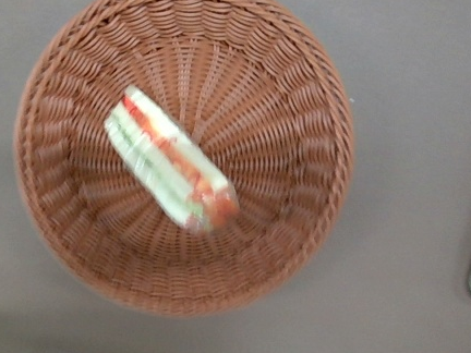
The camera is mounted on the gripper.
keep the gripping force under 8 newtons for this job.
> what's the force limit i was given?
under 8 newtons
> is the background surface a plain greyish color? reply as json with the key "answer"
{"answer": "yes"}
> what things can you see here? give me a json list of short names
["round brown wicker basket", "wrapped sandwich-like item", "grey surface", "dark object cut off at the right edge"]
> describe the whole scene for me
a round reddish-brown woven basket sits on a plain grey surface, seen from above. inside it is a single sandwich-like item in clear wrap, with white, pale green and orange-red layers. a bit of something dark pokes in at the right edge.
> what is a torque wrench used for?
it's used to tighten a bolt or nut to a specific torque.
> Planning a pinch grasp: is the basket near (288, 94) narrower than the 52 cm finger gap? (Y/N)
Y.
